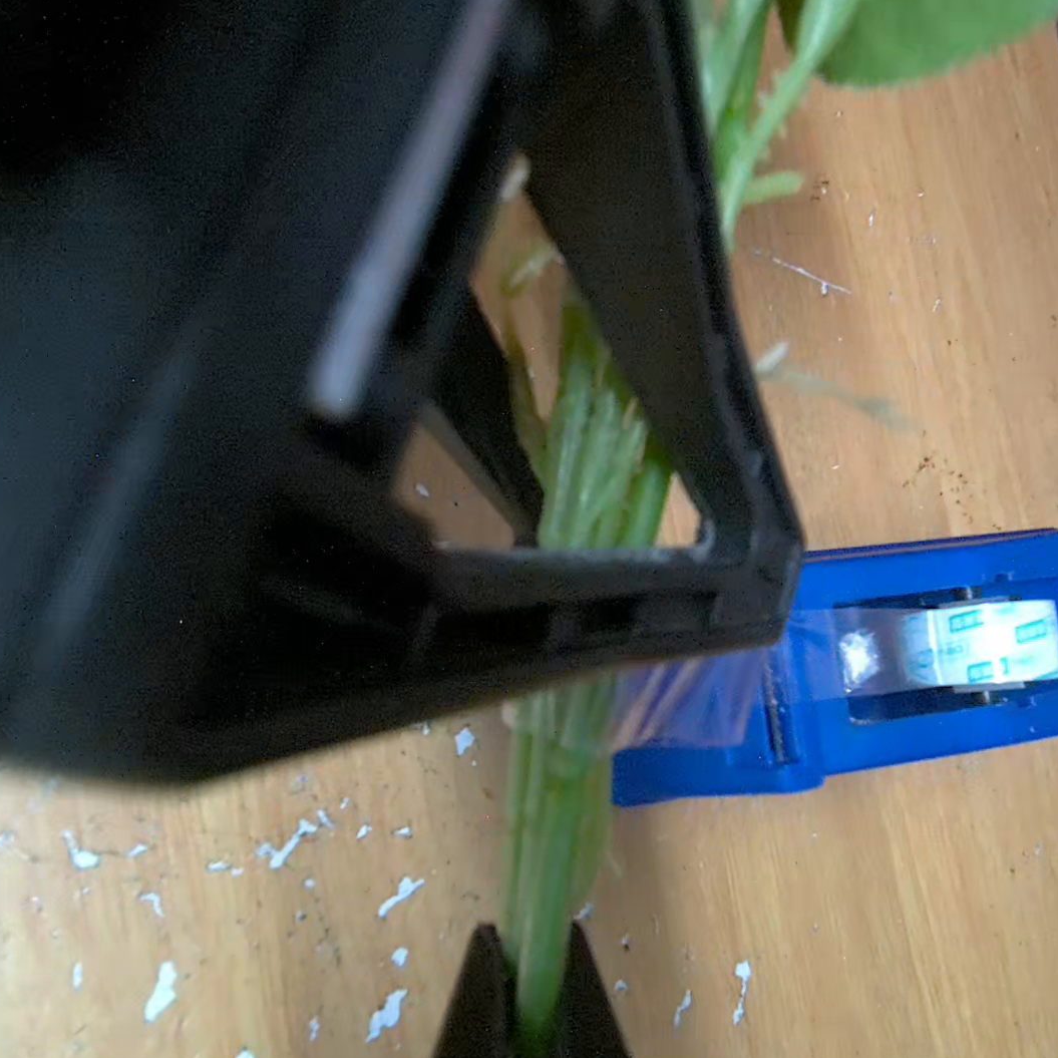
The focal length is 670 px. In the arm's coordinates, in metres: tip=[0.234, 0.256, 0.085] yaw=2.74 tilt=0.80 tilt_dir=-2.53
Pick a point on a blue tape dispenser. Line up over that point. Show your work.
Blue tape dispenser: pixel (938, 654)
Where the gripper would land: (357, 859)
Error right in the image ≈ 0.130 m
Error up in the image ≈ 0.047 m
Image right, in the arm's axes = (cos(yaw), sin(yaw)) = (cos(2.74), sin(2.74)) = (-0.920, 0.391)
Image up, in the arm's axes = (-sin(yaw), cos(yaw)) = (-0.391, -0.920)
Move = error right · image right + error up · image up = 0.130 · (-0.920, 0.391) + 0.047 · (-0.391, -0.920) = (-0.138, 0.008) m
Goal = tip + move = (0.234, 0.256) + (-0.138, 0.008) = (0.096, 0.264) m
Distance to move = √((-0.138)² + 0.008²) = 0.138 m
Lined up to begin with (within 0.02 m)? 0.138 ≥ 0.02, so no
